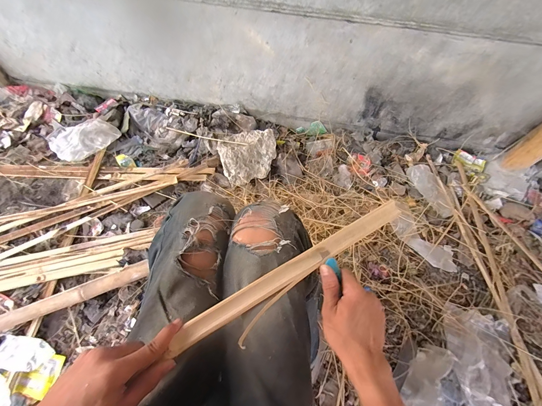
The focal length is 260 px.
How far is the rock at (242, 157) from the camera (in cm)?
98.4
